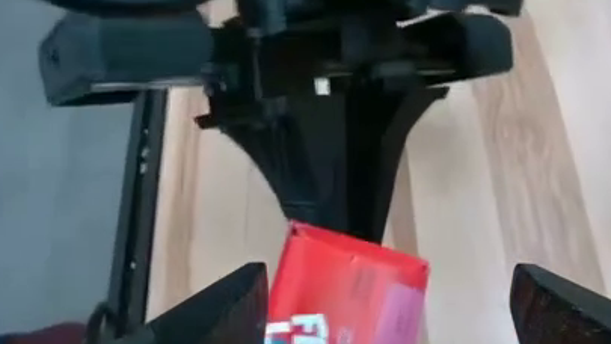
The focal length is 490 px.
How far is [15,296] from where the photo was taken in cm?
109.5

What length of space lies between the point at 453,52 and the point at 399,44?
3.8cm

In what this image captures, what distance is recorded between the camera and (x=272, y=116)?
0.155m

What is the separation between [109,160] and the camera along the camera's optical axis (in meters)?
1.214

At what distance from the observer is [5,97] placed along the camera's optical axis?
133.3 cm

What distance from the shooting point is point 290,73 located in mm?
147

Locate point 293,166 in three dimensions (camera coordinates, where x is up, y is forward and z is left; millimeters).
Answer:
(2, 164, 4)

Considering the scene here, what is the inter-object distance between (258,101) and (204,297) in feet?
0.253

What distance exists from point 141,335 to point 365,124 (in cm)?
12.9

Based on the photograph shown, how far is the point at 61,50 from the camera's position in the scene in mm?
129

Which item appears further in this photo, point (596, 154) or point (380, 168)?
point (596, 154)

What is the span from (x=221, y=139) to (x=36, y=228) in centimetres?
104.7

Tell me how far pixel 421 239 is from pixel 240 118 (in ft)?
0.432

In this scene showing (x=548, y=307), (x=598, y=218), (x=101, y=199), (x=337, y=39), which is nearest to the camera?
(x=548, y=307)

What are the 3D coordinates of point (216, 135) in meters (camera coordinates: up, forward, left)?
(0.021, 0.293, 0.051)

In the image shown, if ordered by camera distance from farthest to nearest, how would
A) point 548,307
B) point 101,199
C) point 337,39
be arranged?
point 101,199 > point 337,39 > point 548,307

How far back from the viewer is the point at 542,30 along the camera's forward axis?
297 millimetres

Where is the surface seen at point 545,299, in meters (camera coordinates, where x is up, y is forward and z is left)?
(-0.023, 0.085, -0.044)

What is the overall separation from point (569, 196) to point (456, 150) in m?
0.065

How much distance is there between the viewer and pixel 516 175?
25.8cm

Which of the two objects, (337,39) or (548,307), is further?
(337,39)

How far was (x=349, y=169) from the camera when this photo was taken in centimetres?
18.5
